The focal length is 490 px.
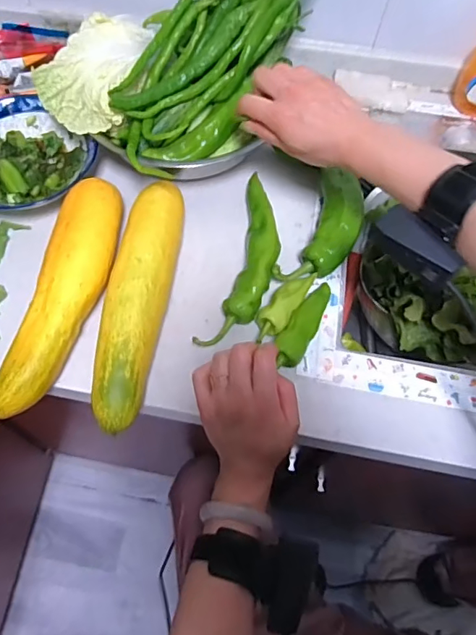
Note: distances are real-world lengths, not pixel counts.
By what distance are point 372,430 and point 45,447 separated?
2.814 feet

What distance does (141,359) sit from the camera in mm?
449

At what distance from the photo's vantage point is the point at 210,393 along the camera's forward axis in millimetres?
454

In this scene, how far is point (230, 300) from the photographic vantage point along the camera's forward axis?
0.501 m

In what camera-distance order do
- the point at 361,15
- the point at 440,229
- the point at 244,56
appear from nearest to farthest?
the point at 440,229 → the point at 244,56 → the point at 361,15

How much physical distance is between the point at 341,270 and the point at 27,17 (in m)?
0.577

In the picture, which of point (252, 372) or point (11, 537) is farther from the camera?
point (11, 537)

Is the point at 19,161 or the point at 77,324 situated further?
the point at 19,161

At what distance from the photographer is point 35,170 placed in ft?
1.840

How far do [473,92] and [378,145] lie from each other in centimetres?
32.0

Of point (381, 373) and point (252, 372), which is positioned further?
point (381, 373)

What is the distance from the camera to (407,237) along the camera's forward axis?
14.88 inches

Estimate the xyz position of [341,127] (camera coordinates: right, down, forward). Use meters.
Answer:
(0.091, -0.172, 0.432)

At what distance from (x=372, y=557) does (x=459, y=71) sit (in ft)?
3.176

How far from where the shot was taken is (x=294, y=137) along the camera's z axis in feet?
1.498

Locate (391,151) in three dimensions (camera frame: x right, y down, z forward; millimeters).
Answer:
(130, -143, 417)

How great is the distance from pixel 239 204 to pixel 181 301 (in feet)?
0.498

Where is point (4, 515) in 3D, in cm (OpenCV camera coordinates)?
(-46.1, 38.4, 95.6)

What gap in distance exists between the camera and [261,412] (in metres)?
0.438

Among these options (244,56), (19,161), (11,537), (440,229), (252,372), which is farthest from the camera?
(11,537)

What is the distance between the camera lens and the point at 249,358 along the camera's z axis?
0.443m

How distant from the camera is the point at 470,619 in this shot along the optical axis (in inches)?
41.29

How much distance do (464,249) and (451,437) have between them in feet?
0.655
